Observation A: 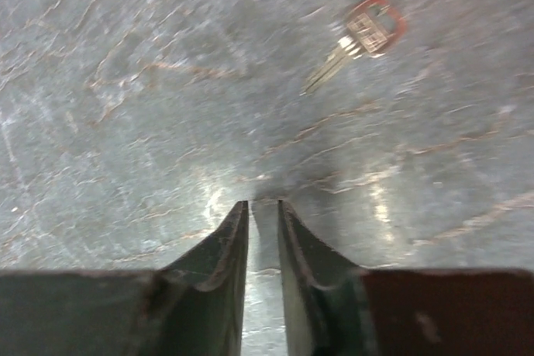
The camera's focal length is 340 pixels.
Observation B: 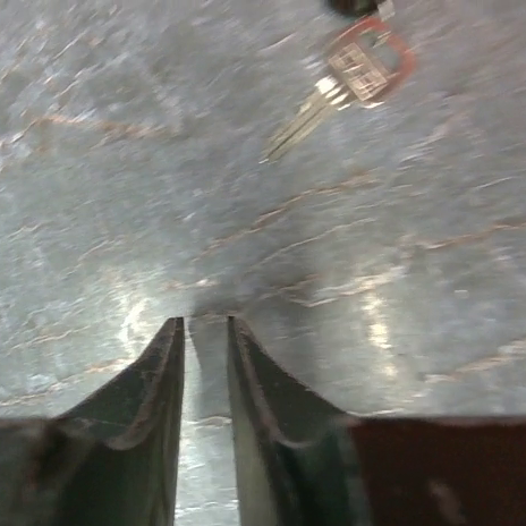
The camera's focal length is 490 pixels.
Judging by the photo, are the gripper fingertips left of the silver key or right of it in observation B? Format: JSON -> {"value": "left"}
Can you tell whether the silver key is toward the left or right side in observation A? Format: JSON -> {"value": "right"}
